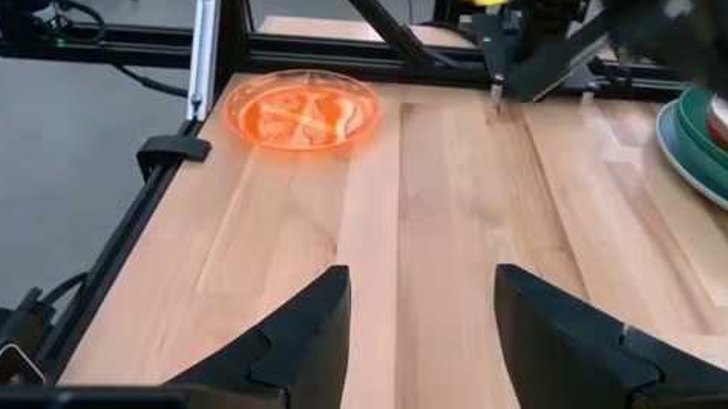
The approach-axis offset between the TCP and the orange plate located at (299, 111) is 0.412 meters.
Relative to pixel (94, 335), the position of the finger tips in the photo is higher.
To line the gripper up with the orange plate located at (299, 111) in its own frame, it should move 0.097 meters left and 0.040 meters down.
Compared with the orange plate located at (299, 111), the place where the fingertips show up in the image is lower.
